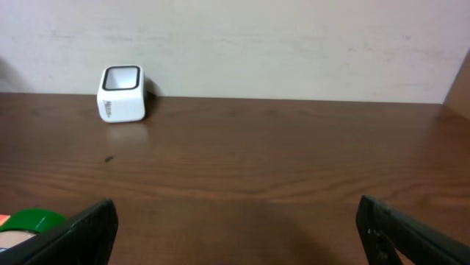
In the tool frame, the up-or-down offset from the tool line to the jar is 9 cm down.
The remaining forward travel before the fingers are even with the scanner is 38 cm.
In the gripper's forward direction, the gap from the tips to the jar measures 8 cm.
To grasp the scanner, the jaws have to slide left.
